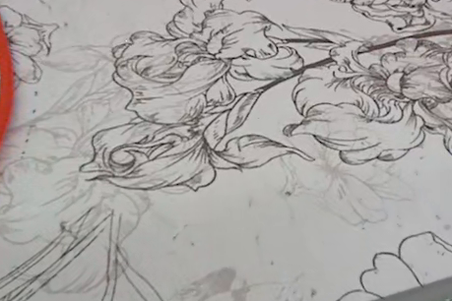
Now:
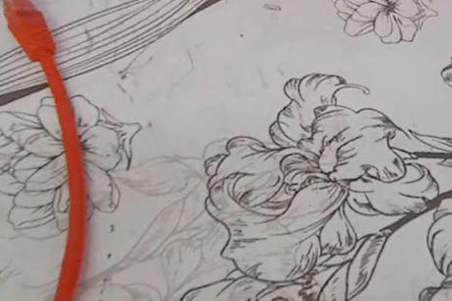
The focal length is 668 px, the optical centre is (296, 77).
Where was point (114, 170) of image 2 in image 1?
[36, 56]
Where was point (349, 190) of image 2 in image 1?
[230, 64]
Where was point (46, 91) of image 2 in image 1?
out of view
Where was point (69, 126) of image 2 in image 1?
out of view
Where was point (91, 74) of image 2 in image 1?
out of view
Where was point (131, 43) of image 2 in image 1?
out of view
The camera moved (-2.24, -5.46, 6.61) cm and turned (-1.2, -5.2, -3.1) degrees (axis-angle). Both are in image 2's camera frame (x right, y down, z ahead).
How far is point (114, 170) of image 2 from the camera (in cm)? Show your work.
Same point in image 1: (36, 56)
Lens distortion: small, but non-square pixels can throw off triangulation
Depth by eye ≈ 25.2 cm
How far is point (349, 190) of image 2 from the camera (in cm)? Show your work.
Same point in image 1: (230, 64)
Lens distortion: small, but non-square pixels can throw off triangulation
Depth by eye ≈ 25.9 cm
